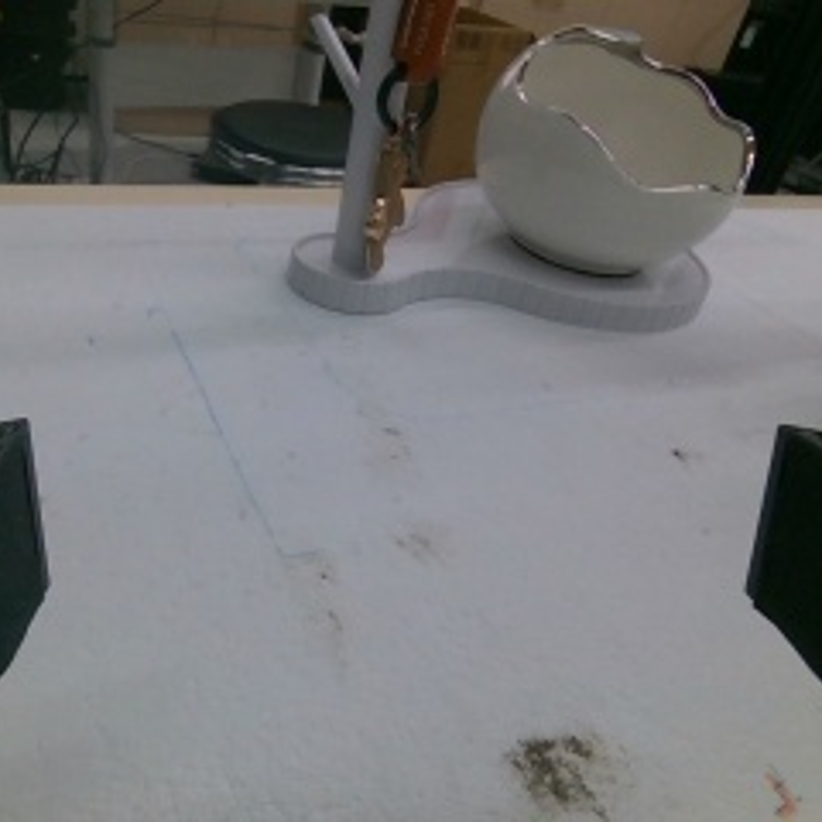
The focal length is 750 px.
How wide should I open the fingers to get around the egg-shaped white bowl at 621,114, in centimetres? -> 12.3 centimetres
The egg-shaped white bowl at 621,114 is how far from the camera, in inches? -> 16.2 inches
